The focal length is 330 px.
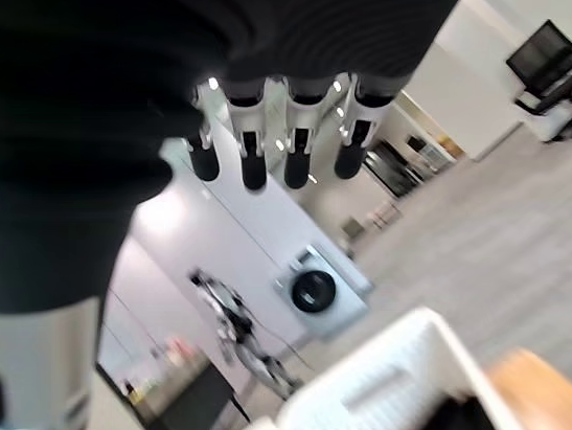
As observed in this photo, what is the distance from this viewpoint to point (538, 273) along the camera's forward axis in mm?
1606

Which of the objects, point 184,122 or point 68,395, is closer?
point 184,122

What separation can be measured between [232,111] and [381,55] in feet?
0.246

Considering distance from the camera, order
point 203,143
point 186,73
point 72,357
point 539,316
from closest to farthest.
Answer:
point 186,73 < point 72,357 < point 203,143 < point 539,316

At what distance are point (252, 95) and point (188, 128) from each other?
2.53 inches

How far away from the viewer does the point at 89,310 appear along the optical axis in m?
0.074

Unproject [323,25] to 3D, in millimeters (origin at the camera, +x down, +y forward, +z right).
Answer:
(-40, 72, 8)

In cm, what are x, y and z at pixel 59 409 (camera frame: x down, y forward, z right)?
(5.3, 8.5, -6.2)

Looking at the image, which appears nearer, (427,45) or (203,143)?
(427,45)

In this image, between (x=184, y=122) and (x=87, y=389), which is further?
(x=87, y=389)

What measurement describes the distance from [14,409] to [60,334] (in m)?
0.030

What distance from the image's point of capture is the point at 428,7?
73 mm

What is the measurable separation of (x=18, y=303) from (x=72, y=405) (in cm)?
4.3

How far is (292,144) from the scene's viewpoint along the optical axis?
18.1cm

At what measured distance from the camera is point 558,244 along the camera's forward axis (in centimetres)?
166.9

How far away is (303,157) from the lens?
0.191 m

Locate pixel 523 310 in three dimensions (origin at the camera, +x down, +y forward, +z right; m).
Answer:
(0.414, 1.488, 1.026)

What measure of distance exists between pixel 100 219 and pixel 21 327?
3.3 centimetres

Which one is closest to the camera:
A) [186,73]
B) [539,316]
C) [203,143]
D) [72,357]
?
[186,73]

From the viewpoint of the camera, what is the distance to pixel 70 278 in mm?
65

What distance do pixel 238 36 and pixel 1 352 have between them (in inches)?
3.43

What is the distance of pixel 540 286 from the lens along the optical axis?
1.537 meters

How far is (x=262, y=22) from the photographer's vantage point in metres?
0.064
